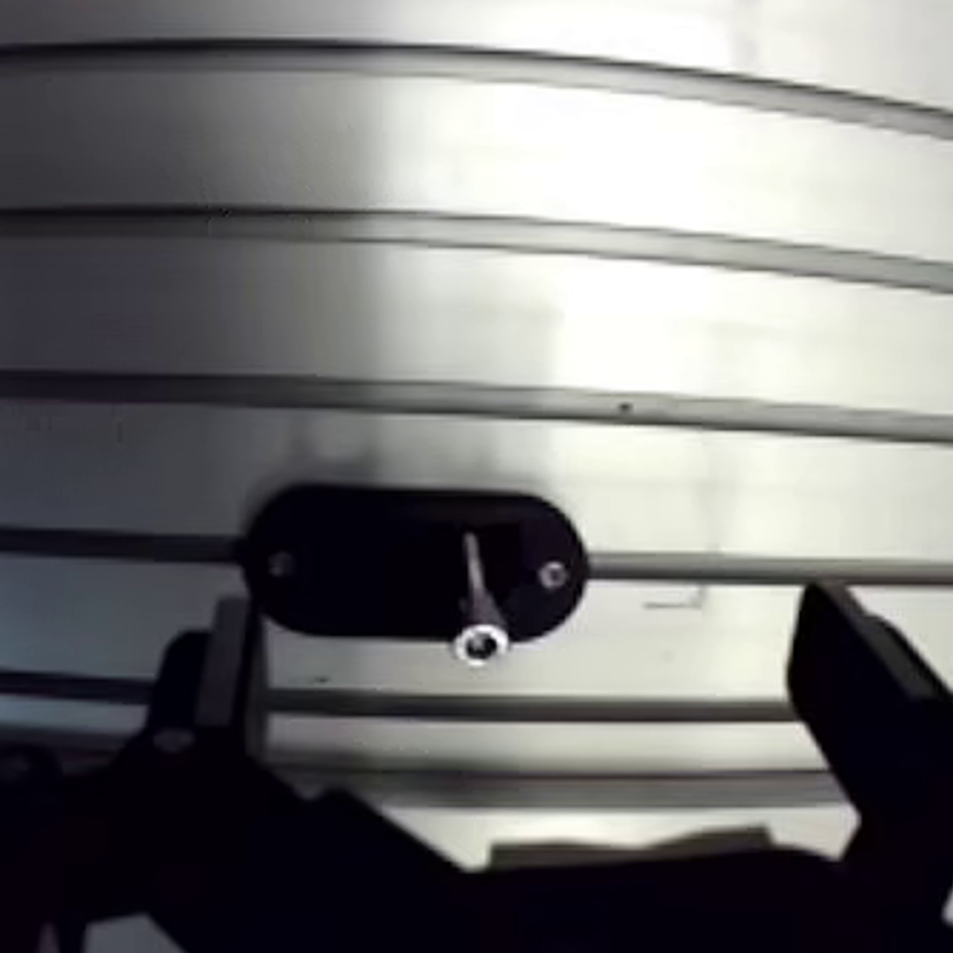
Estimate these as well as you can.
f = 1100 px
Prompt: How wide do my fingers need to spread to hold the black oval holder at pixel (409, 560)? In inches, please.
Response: about 1.8 inches

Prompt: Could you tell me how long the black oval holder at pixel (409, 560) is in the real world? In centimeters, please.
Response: about 10.5 centimeters

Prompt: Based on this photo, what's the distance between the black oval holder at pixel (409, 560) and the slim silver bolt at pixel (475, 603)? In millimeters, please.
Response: about 33 millimeters

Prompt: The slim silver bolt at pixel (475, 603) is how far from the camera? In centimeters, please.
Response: about 29.3 centimeters

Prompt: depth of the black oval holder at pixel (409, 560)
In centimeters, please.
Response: about 31.9 centimeters

